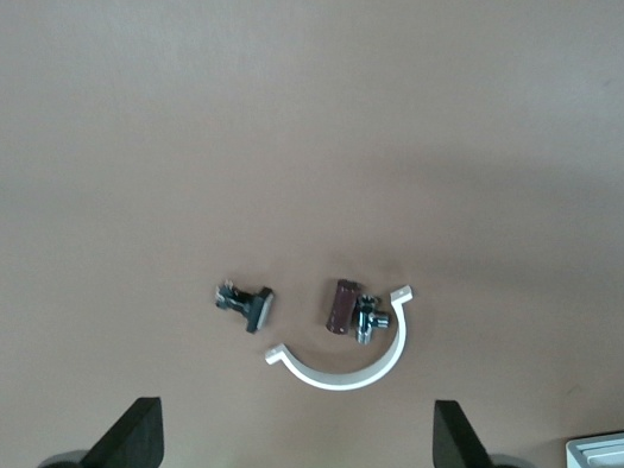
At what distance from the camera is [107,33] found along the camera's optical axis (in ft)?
1.617

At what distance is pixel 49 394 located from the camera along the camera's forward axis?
0.627m

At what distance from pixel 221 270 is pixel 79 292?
0.608ft

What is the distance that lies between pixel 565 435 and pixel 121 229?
64.2cm

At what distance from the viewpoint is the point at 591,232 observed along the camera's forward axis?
0.527 meters

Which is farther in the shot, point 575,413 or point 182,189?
point 575,413

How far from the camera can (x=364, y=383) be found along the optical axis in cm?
57.0

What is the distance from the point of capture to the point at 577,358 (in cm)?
57.4

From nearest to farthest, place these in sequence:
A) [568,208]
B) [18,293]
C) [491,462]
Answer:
[491,462] < [568,208] < [18,293]

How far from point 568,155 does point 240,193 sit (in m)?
0.370

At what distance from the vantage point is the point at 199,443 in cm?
63.9

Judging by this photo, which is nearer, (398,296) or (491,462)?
(491,462)

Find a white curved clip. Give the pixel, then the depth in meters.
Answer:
(348, 381), 0.579 meters

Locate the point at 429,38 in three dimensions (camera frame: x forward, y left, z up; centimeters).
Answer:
(47.8, -12.2, 20.2)

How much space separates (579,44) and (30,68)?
58.0 cm

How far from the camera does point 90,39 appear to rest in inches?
19.50

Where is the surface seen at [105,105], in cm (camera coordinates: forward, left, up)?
(51.4, 22.6, 14.1)

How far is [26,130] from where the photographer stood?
526mm
